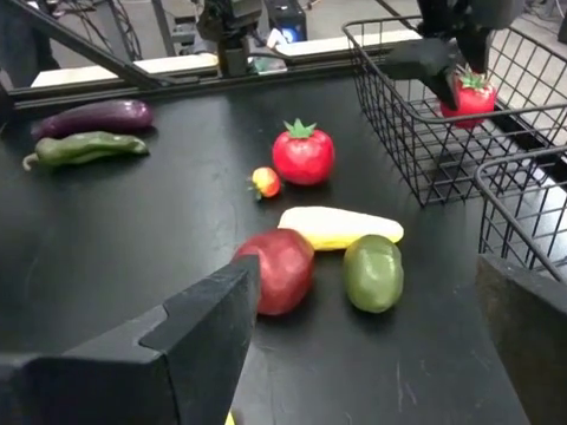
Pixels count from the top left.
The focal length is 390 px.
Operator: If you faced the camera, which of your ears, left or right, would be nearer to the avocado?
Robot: Left
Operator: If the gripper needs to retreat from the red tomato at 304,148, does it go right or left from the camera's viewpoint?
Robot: Right
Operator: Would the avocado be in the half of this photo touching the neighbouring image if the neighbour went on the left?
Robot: No
